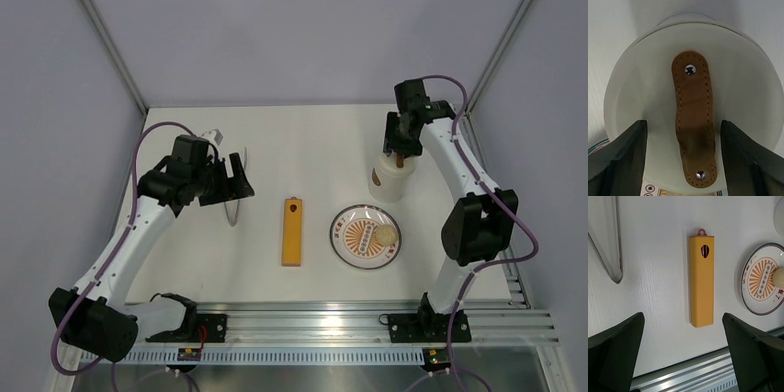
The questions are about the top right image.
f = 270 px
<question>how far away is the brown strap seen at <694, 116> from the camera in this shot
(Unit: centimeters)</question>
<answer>14.1 centimeters or so.</answer>
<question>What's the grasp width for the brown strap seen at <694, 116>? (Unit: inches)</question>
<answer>I'd say 0.8 inches.</answer>
